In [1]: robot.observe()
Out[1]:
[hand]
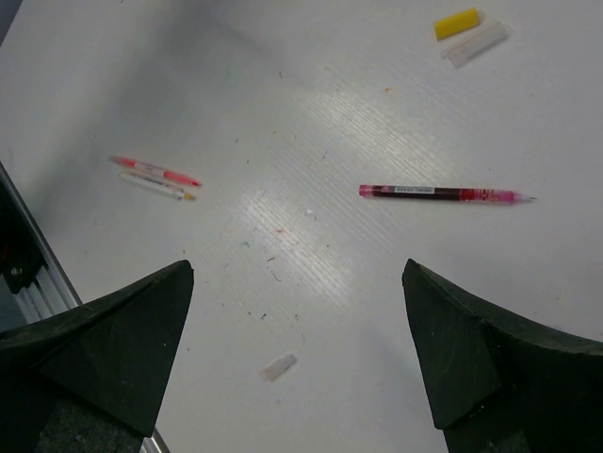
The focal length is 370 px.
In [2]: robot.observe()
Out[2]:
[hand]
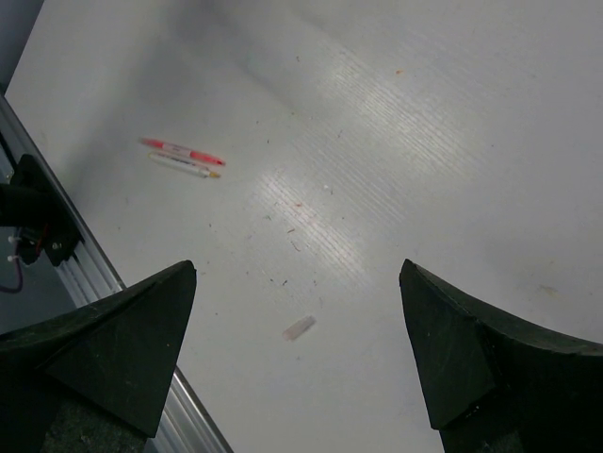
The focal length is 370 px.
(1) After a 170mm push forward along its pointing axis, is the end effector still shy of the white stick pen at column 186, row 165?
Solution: Yes
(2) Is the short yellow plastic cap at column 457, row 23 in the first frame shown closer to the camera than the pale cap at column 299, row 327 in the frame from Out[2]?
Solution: Yes
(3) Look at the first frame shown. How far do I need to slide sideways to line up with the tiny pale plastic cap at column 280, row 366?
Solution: Left: 20mm
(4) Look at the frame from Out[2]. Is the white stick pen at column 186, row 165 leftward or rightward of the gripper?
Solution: Left
